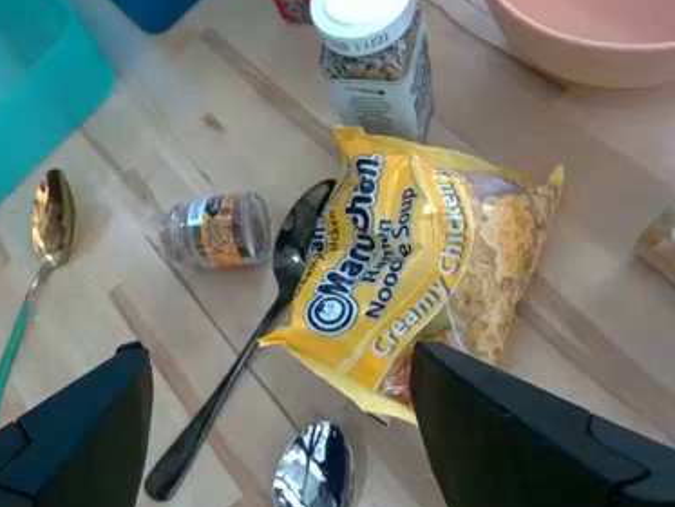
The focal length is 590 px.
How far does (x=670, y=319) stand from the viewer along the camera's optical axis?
29.6 centimetres

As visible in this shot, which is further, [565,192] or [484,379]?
[565,192]

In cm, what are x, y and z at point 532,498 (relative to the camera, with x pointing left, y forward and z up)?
(-2.3, 7.5, -3.0)

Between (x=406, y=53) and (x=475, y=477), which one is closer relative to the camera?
(x=475, y=477)

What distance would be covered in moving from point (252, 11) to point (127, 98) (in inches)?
4.27

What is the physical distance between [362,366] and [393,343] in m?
0.017

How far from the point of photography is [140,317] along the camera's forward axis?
0.355 m

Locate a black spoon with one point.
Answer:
(247, 344)

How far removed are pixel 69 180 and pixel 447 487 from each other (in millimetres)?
385

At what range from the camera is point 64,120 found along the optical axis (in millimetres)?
405

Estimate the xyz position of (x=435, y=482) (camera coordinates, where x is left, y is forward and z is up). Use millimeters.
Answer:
(-46, 291, -110)

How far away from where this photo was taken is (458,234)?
27.2 cm

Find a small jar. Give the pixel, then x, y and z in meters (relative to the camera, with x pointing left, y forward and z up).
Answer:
[214,230], at (0.068, 0.319, 0.012)

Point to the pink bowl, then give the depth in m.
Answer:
(621,19), 0.344 m

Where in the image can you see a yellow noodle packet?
(415, 279)

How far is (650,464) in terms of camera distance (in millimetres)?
68

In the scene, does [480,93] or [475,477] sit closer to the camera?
[475,477]

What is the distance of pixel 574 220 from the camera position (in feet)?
1.052

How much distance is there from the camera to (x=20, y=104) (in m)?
0.368

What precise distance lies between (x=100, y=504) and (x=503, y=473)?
53 millimetres

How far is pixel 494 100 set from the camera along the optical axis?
0.353m

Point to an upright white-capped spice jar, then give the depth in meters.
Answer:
(368,44), 0.262 meters
